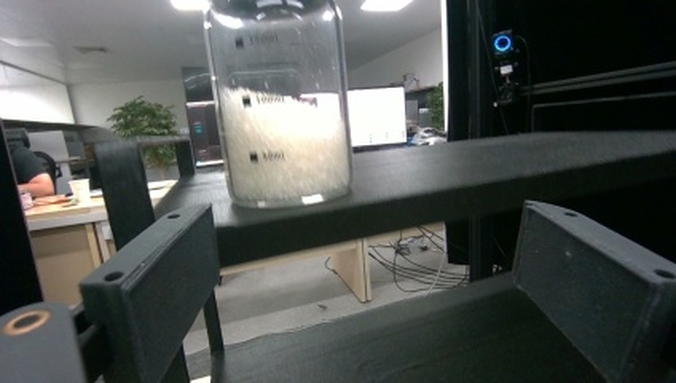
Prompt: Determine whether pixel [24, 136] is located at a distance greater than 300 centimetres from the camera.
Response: Nope.

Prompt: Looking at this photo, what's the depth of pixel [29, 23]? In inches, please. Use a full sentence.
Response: The estimated depth of pixel [29, 23] from the camera is 137.9 inches.

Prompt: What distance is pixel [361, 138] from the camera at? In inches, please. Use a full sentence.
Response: From the viewpoint of this photo, pixel [361, 138] is 76.9 inches away.

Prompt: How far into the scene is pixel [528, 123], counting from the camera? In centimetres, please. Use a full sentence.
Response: Looking through the camera, pixel [528, 123] is about 118.1 centimetres away.

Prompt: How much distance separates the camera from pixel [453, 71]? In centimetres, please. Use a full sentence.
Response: The range from the camera to pixel [453, 71] is 125.2 centimetres.

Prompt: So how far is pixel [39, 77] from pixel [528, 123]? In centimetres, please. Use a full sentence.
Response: The segment joining pixel [39, 77] and pixel [528, 123] has a length of 575.0 centimetres.

